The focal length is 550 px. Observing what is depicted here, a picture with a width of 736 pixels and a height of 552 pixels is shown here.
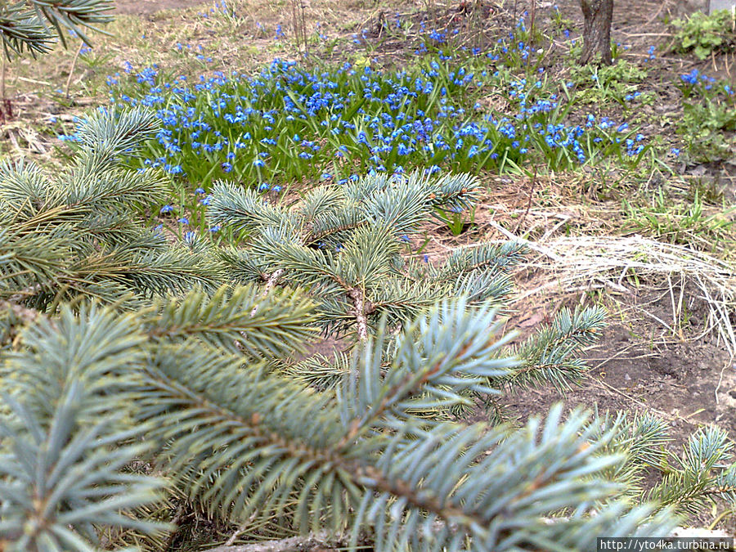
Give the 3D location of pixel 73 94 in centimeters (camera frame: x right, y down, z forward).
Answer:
(-271, -167, 502)

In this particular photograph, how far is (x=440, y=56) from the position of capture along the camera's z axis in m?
4.59

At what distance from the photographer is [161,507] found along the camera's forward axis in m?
0.81

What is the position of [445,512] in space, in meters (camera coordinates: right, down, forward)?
(0.05, 0.15, 0.34)

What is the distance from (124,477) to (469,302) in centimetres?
73

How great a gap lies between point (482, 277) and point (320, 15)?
603 cm

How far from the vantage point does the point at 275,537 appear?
0.78 m

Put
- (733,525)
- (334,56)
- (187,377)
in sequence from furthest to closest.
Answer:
(334,56) > (733,525) > (187,377)

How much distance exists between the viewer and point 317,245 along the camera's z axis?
109cm

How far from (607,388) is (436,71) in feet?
9.84

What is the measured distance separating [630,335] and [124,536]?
2.20 m

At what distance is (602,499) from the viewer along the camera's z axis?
67 centimetres

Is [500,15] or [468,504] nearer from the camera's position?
[468,504]

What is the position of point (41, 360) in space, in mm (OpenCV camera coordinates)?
(-228, 59, 382)

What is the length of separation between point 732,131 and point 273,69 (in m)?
3.34

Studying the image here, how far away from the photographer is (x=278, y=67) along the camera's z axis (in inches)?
175

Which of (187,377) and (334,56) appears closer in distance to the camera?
(187,377)

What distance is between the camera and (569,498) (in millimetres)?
313

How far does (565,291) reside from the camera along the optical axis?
8.52 feet

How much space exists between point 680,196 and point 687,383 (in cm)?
146

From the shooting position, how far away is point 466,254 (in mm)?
1119

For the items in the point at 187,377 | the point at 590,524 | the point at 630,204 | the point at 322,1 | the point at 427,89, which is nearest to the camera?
the point at 590,524

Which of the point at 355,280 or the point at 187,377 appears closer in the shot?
the point at 187,377
